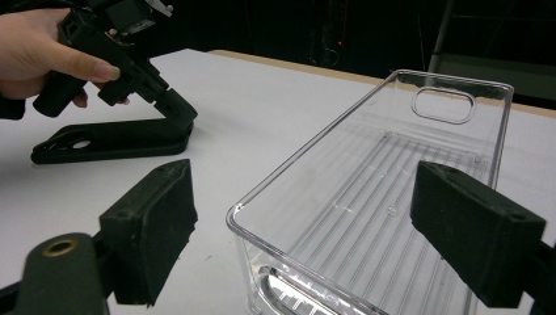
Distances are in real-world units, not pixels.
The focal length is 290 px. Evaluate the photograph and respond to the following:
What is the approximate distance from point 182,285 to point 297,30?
1.646 metres

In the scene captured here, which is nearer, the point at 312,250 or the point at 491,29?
the point at 312,250

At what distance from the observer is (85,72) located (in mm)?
245

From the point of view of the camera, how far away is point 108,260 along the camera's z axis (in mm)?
60

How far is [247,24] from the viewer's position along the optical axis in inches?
63.60

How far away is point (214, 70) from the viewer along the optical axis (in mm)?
552

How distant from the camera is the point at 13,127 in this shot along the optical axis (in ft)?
1.241

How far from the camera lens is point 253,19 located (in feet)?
5.282

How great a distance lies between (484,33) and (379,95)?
1621 millimetres

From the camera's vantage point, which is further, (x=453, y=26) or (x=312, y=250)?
(x=453, y=26)

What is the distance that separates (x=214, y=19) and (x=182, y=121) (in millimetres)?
1470

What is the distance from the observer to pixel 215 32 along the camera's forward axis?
1602 mm

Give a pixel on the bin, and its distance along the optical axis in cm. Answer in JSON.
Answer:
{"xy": [367, 197], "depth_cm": 24.5}

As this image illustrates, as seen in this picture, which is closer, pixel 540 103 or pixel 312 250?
pixel 312 250

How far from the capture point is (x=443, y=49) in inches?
60.26

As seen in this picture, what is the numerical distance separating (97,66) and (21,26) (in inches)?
2.46

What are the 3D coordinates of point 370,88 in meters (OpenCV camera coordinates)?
(0.150, -0.111, 0.456)

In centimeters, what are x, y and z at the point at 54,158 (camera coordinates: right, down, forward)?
(-23.8, 0.0, 30.2)
